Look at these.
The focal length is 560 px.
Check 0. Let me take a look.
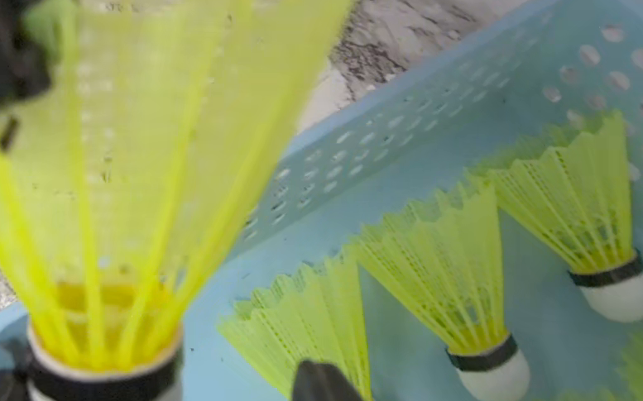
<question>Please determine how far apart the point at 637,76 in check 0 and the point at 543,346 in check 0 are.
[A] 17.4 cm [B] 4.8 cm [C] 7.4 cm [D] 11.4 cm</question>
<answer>[D] 11.4 cm</answer>
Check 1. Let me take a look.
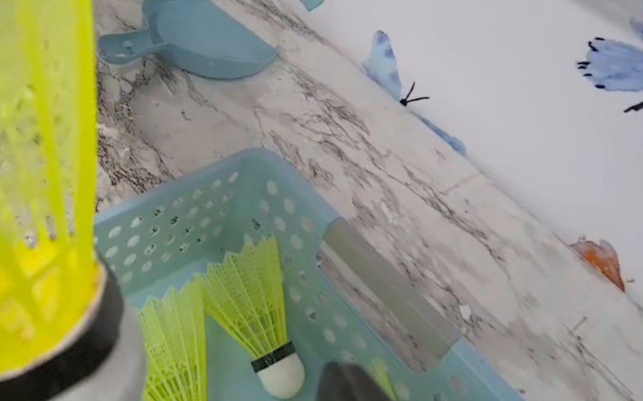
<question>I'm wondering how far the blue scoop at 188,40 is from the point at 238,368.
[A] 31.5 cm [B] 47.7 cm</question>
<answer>[A] 31.5 cm</answer>
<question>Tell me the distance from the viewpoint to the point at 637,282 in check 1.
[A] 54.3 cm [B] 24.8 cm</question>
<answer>[A] 54.3 cm</answer>
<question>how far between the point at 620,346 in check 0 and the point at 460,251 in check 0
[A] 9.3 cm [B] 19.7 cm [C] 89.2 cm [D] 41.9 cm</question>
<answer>[A] 9.3 cm</answer>
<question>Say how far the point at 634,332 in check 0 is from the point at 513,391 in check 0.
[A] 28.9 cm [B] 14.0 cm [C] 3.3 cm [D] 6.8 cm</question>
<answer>[D] 6.8 cm</answer>
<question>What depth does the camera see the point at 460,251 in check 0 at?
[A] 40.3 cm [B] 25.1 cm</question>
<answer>[B] 25.1 cm</answer>
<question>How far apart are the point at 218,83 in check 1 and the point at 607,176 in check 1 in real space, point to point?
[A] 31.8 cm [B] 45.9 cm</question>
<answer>[A] 31.8 cm</answer>
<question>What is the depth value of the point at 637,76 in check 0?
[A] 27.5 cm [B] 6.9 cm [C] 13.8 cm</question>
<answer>[A] 27.5 cm</answer>
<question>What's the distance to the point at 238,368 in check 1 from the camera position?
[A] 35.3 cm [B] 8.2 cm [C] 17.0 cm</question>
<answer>[A] 35.3 cm</answer>
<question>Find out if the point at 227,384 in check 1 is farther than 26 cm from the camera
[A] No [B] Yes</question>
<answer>[B] Yes</answer>
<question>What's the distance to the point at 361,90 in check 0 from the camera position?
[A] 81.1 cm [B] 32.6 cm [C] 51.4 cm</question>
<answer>[B] 32.6 cm</answer>
